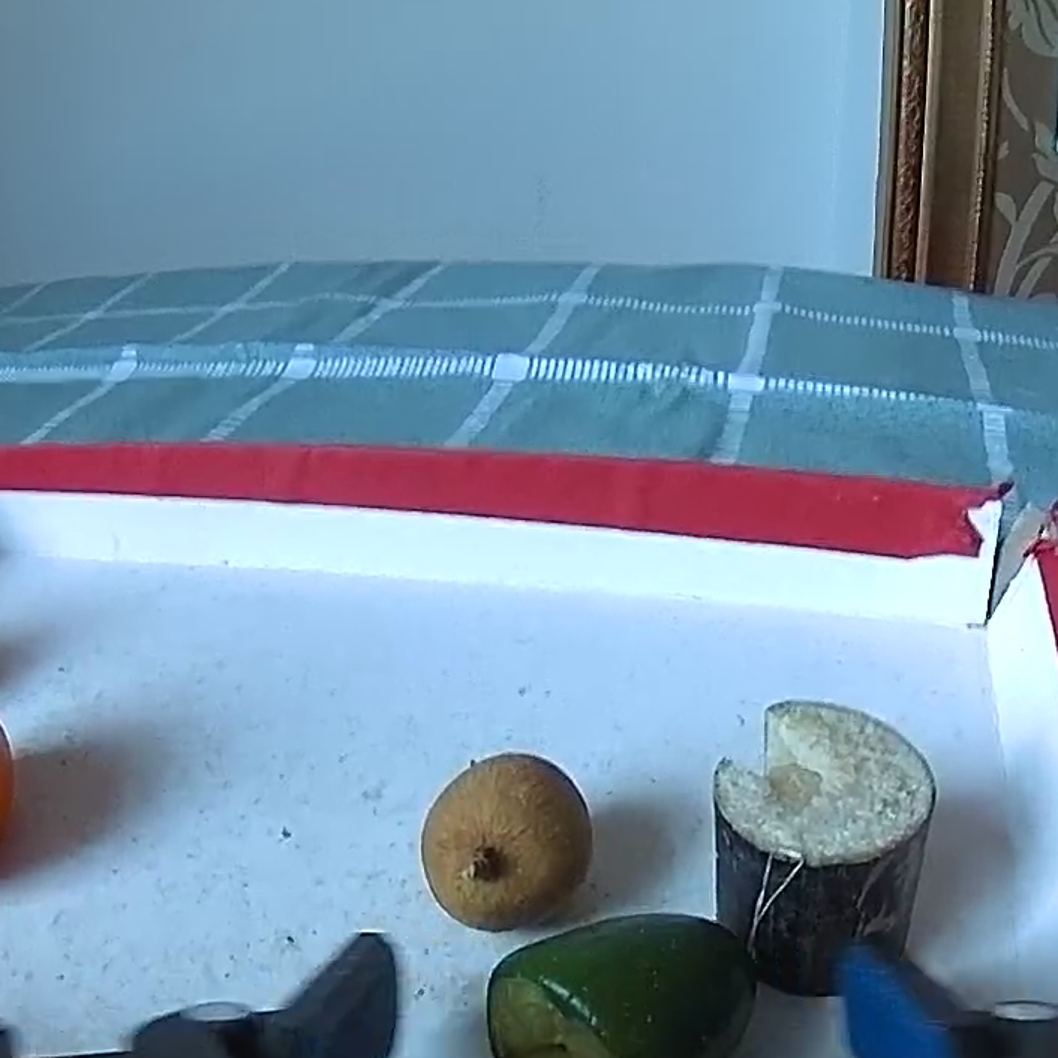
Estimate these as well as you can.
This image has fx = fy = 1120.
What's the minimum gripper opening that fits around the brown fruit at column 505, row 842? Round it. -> Somewhere near 1 in.
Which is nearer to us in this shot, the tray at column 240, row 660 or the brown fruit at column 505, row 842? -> The brown fruit is closer.
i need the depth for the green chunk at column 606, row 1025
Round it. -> About 6 in from the camera.
